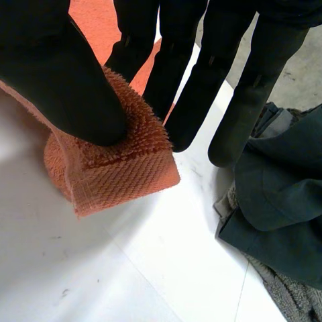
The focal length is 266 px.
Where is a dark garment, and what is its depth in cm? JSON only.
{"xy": [292, 194], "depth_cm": 22.2}
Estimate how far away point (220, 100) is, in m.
0.52
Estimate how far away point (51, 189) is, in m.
0.19
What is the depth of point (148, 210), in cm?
24.1
